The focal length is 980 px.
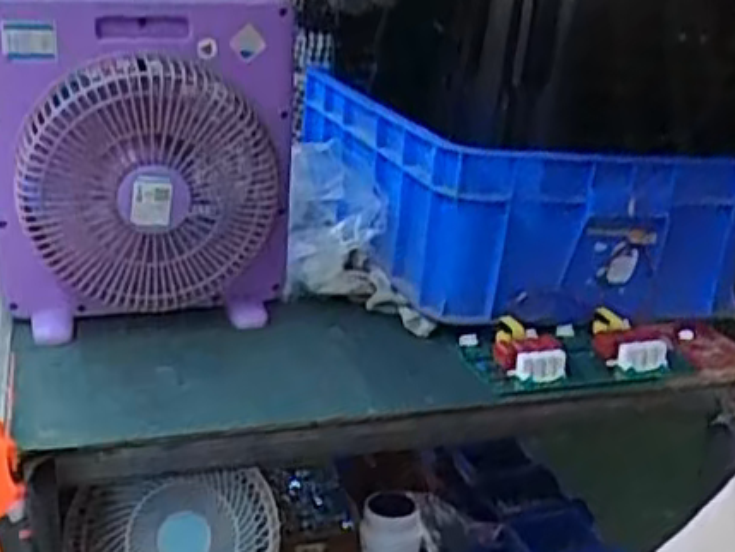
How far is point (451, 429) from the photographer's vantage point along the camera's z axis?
950 millimetres

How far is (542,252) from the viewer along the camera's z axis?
1.056 metres

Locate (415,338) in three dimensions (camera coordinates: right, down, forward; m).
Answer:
(0.052, 0.068, 1.060)

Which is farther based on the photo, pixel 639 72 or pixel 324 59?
pixel 324 59

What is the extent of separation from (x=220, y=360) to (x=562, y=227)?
0.390 metres

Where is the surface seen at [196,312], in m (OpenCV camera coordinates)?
(-0.182, 0.039, 1.040)

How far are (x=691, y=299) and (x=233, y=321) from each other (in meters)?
0.523

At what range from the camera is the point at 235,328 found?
1.051 meters

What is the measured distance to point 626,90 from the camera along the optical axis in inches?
40.82

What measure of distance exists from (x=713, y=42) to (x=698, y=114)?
7.7 cm

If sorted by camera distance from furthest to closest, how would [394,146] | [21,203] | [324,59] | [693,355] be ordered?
[324,59] → [394,146] → [693,355] → [21,203]

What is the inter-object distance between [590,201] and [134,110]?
1.587 feet

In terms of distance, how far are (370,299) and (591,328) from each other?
0.809 ft

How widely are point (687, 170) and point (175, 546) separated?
67.7cm

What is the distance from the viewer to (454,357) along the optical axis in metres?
1.030

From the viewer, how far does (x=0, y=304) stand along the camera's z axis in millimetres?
1019

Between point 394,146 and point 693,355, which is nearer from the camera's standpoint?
point 693,355

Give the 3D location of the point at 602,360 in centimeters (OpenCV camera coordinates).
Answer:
(23.8, 8.6, 100.1)

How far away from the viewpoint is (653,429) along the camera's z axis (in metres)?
1.022

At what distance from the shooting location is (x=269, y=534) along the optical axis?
3.312 feet

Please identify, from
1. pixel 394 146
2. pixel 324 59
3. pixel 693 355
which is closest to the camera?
pixel 693 355

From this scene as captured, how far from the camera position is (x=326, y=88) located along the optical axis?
4.481 feet
